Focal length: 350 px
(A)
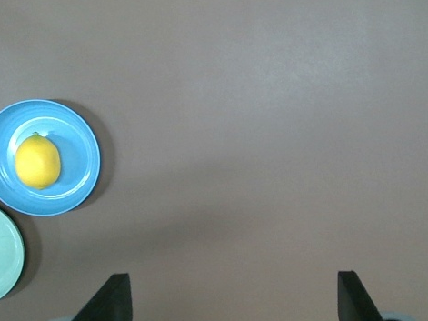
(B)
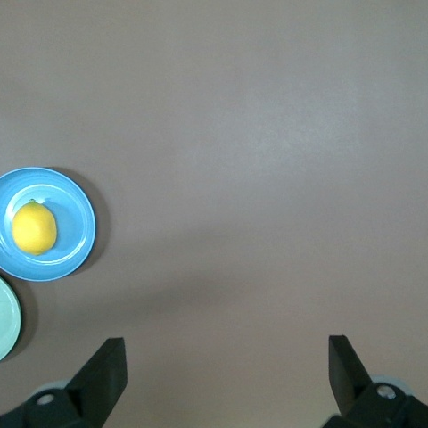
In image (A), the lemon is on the left.
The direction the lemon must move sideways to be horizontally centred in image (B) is right.
